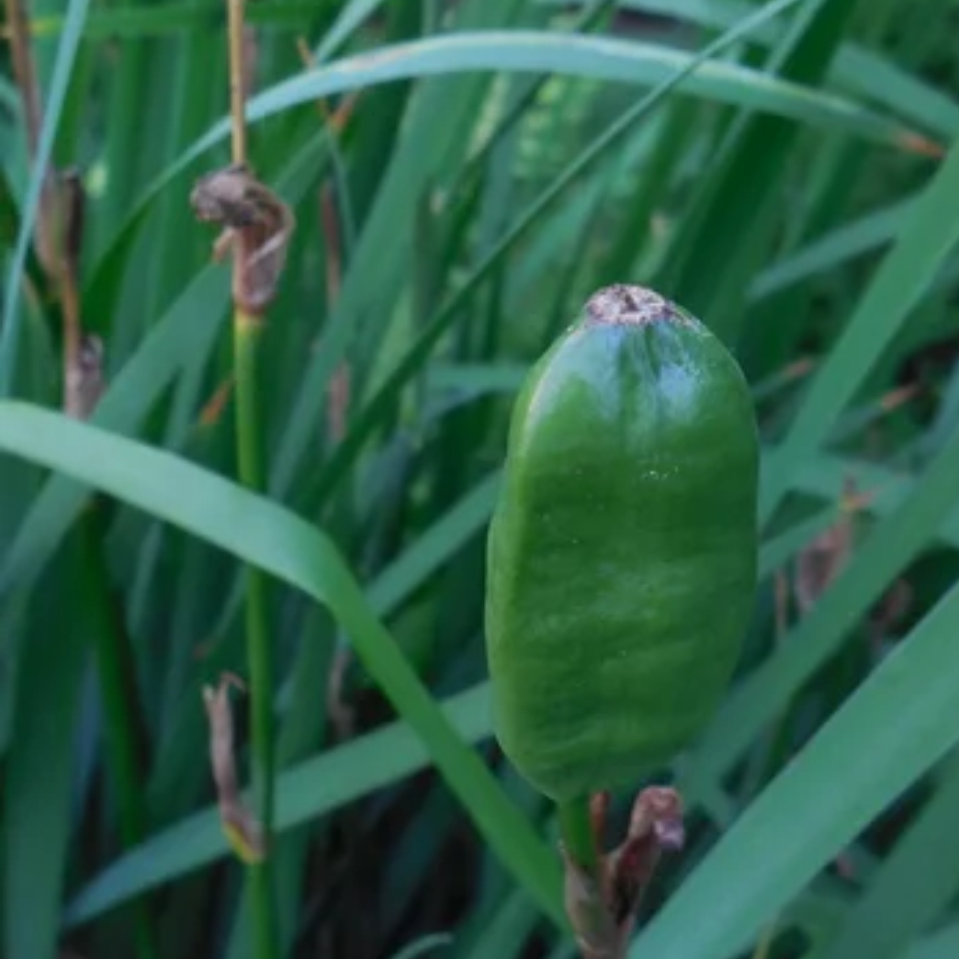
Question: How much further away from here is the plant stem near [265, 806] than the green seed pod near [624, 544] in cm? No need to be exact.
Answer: The extra depth of the plant stem near [265, 806] over the green seed pod near [624, 544] is 10 cm.

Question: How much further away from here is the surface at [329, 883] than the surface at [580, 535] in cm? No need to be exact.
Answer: The extra depth of the surface at [329, 883] over the surface at [580, 535] is 22 cm.

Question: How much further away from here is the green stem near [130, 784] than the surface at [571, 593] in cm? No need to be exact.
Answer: The extra depth of the green stem near [130, 784] over the surface at [571, 593] is 16 cm.

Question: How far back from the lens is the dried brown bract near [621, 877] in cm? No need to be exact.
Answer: In this image, the depth of the dried brown bract near [621, 877] is roughly 27 cm.

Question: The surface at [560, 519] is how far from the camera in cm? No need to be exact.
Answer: The surface at [560, 519] appears at a camera distance of 24 cm.

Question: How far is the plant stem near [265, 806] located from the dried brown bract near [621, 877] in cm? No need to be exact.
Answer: The direct distance between the plant stem near [265, 806] and the dried brown bract near [621, 877] works out to 9 cm.

